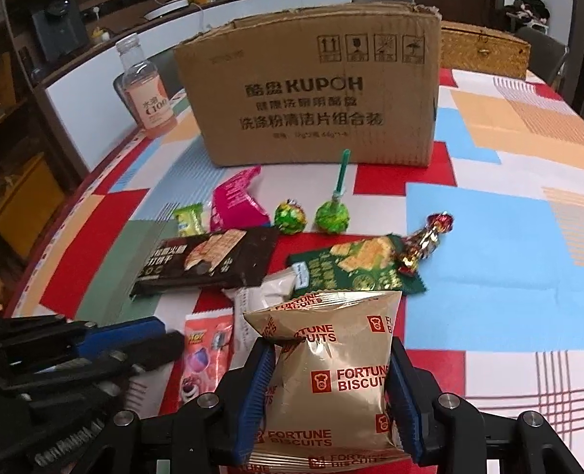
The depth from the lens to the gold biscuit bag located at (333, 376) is 8 cm.
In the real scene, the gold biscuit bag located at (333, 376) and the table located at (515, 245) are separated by 20 cm, point to point.
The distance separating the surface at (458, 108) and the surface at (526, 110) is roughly 14 cm.
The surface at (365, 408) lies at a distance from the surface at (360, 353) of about 2 cm.
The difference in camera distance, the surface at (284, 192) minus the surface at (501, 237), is 8 cm.
